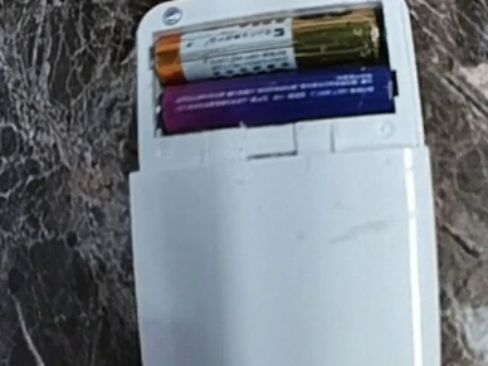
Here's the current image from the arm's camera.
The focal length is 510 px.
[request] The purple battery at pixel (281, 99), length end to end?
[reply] 42 millimeters or so.
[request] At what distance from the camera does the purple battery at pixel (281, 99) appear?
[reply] 89 millimeters, roughly.
